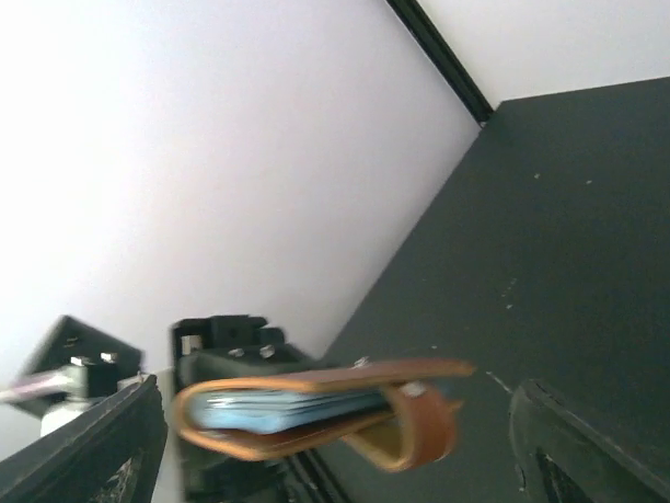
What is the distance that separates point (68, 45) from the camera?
22.06 inches

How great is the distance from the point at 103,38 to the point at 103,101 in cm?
8.3

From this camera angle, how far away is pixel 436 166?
0.892 meters

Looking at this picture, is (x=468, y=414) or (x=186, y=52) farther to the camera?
(x=186, y=52)

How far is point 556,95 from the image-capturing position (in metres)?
0.735

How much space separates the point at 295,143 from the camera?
74.2 centimetres

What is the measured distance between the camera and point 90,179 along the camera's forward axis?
1.985 ft

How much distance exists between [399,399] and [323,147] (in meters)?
0.667

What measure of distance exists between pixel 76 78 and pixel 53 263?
0.857ft

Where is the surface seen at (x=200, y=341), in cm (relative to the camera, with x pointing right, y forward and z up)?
(-8.0, 25.2, -5.3)

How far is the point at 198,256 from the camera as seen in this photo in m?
0.703

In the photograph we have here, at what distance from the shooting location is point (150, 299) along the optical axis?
0.680m

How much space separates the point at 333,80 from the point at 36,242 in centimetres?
53.3

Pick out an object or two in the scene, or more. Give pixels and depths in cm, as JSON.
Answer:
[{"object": "card holder", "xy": [320, 410], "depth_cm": 14.3}]

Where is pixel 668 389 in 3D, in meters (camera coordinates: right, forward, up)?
(0.298, 0.386, -0.124)

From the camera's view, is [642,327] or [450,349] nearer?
[642,327]

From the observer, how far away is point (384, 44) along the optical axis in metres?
0.785

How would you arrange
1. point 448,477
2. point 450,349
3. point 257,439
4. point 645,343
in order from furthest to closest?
point 450,349, point 448,477, point 645,343, point 257,439
